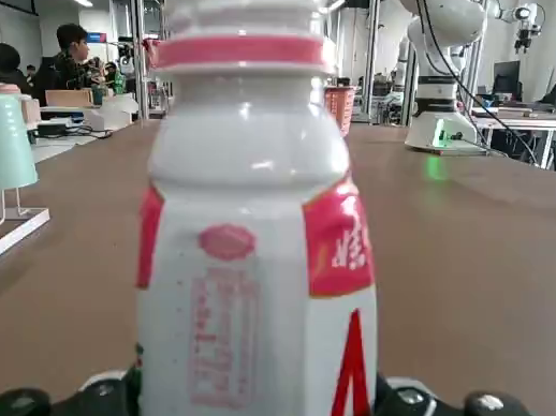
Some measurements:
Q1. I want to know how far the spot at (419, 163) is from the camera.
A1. About 101.4 centimeters.

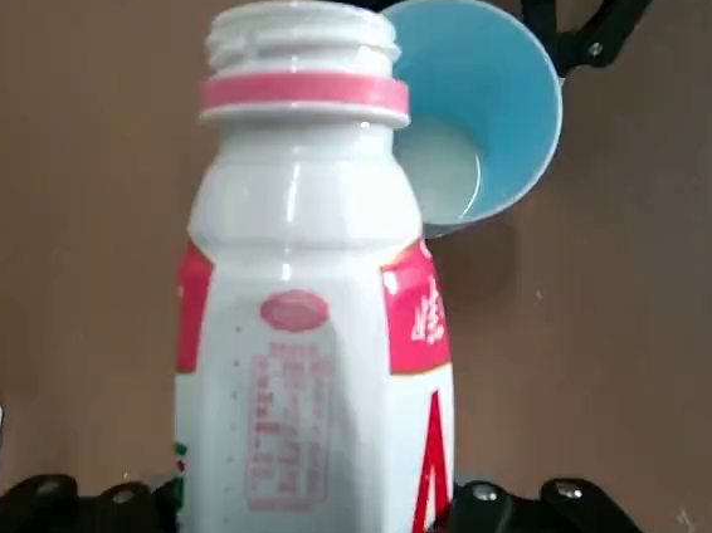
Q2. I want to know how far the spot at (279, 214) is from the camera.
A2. About 8.6 centimeters.

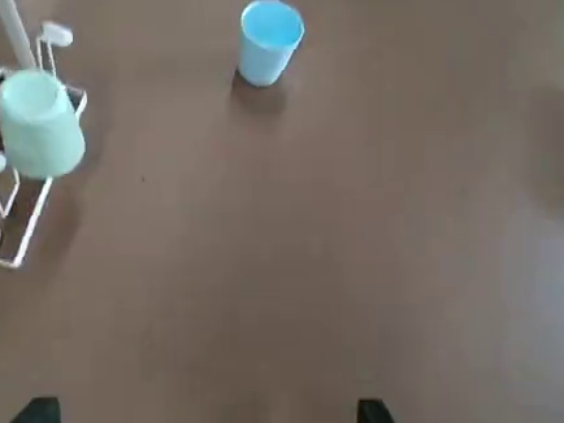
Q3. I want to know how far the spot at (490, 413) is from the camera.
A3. About 57.2 centimeters.

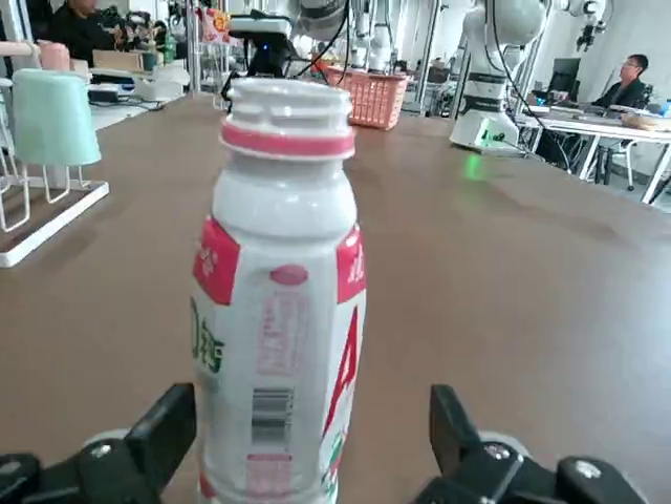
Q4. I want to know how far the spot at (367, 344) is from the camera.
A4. About 33.1 centimeters.

